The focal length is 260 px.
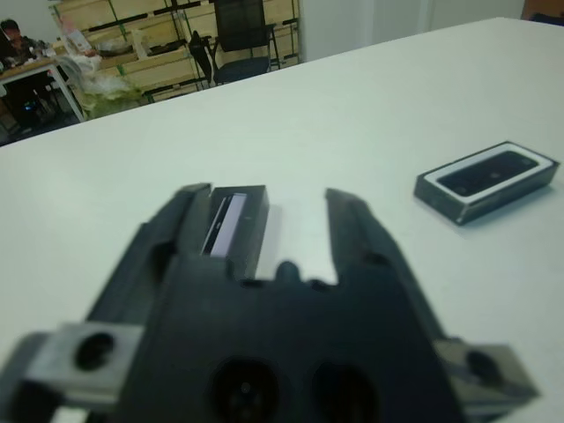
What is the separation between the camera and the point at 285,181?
0.972ft

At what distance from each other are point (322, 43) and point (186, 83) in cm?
139.5

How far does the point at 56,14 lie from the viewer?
2.252 m

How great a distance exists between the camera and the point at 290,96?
0.504 metres

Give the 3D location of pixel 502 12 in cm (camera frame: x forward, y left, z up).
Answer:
(191.1, -183.3, 155.4)

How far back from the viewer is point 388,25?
2528mm

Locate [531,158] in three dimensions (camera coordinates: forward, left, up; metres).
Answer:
(0.222, -0.232, 0.048)

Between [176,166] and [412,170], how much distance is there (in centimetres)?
30.0

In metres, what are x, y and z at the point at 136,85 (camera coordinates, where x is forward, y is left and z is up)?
(2.429, 1.222, 1.187)

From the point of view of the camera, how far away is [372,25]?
8.244ft

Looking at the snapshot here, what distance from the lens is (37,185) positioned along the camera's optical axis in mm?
403

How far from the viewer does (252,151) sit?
1.195 feet

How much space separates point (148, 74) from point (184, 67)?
343mm

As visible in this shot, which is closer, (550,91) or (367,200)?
(367,200)

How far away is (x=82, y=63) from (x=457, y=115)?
2928 millimetres

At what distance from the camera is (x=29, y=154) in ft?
1.700

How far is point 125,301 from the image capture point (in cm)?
6.0

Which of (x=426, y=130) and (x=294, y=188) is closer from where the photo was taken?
(x=294, y=188)

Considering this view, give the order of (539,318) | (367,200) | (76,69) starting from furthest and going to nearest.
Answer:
(76,69) → (367,200) → (539,318)

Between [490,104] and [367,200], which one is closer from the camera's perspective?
[367,200]

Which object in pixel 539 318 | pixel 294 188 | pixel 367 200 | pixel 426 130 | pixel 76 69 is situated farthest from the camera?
pixel 76 69

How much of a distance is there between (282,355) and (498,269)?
206 millimetres

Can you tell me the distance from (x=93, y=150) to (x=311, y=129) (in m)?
0.390
